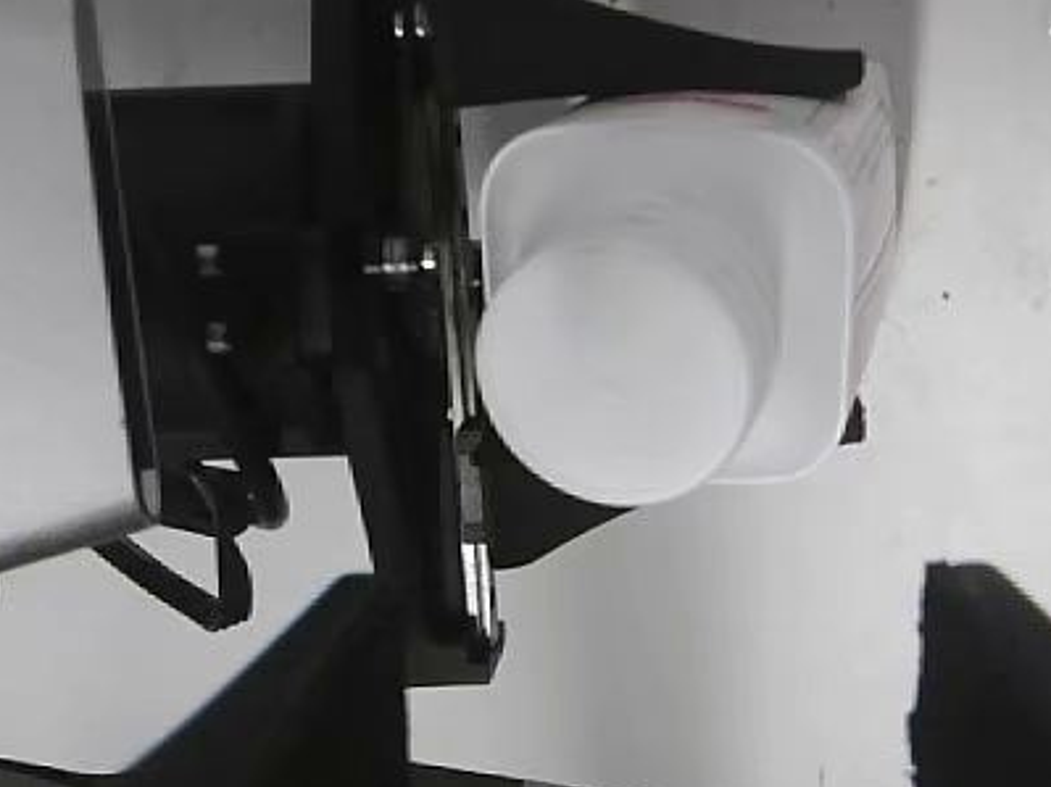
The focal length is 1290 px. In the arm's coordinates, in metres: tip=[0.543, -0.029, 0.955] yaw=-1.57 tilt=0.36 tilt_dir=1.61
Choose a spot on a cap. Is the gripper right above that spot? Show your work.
Cap: at (612, 369)
Going straight down, the gripper lands at: (841, 359)
Error right in the picture ≈ -0.024 m
Error up in the picture ≈ 0.006 m
Picture right, in the arm's axes = (cos(yaw), sin(yaw)) = (cos(-1.57), sin(-1.57)) = (0.001, -1.000)
Picture up, in the arm's axes = (-sin(yaw), cos(yaw)) = (1.000, 0.001)
Move = error right · picture right + error up · picture up = -0.024 · (0.001, -1.000) + 0.006 · (1.000, 0.001) = (0.006, 0.024) m
Goal = tip + move = (0.543, -0.029) + (0.006, 0.024) = (0.549, -0.005) m
Length of the move = √(0.006² + 0.024²) = 0.025 m
Lined up (within 0.02 m)? 0.025 ≥ 0.02, so no
